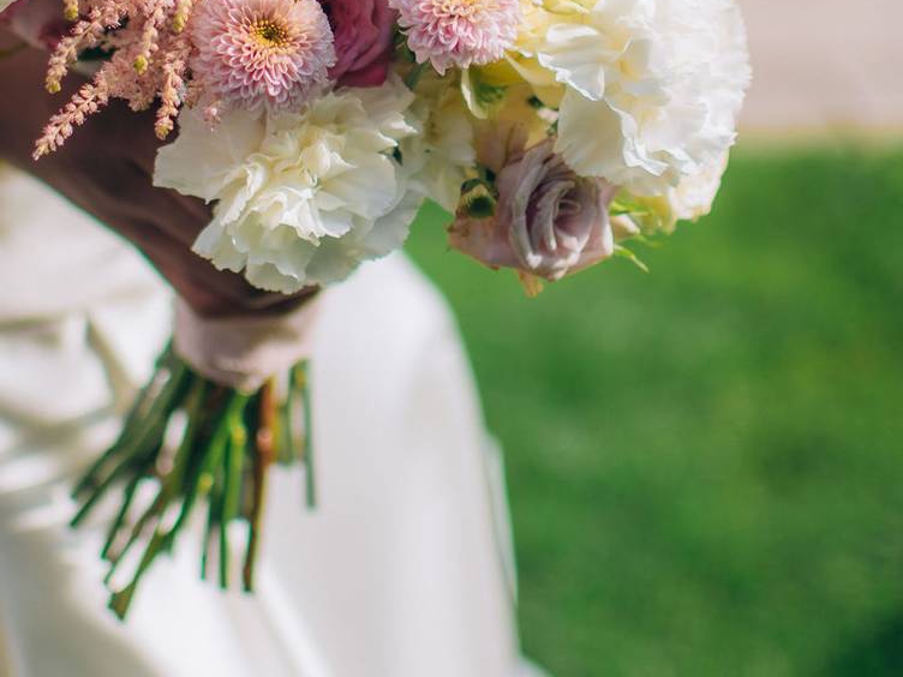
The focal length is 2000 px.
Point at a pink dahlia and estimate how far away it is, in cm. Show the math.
Location: (259, 42)
Edge pixels: (203, 0), (321, 87)
Span in pixels = √((321 − 203)² + (87 − 0)²) = 147 px
Physical span ≈ 4.2 cm
Depth = focal length × physical span ÷ span in pixels = 2000 × 4.2 ÷ 147 = 57.1 cm
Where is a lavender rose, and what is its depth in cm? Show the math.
Location: (540, 219)
Edge pixels: (450, 239), (610, 202)
Span in pixels = √((610 − 450)² + (239 − 202)²) = 164 px
Physical span ≈ 5.2 cm
Depth = focal length × physical span ÷ span in pixels = 2000 × 5.2 ÷ 164 = 63.4 cm
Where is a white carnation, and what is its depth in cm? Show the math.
Location: (299, 186)
Edge pixels: (155, 184), (407, 169)
Span in pixels = √((407 − 155)² + (184 − 169)²) = 252 px
Physical span ≈ 7.6 cm
Depth = focal length × physical span ÷ span in pixels = 2000 × 7.6 ÷ 252 = 60.3 cm
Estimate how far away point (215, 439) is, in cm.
79.0
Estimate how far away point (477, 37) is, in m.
0.59
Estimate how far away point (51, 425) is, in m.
0.81
